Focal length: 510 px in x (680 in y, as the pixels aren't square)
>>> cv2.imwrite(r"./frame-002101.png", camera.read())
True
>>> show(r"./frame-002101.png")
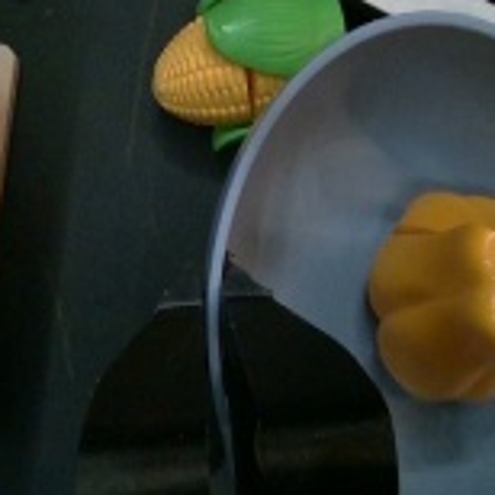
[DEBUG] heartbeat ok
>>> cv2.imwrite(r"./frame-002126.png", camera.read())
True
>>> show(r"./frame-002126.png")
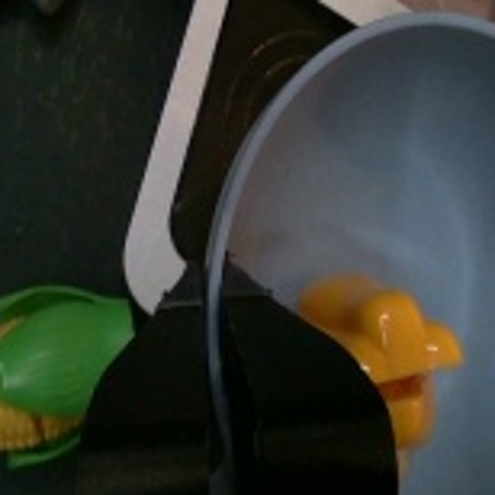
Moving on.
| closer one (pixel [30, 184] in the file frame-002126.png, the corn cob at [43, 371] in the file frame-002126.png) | corn cob at [43, 371] in the file frame-002126.png |
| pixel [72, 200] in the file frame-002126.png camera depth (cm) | 23.3 |
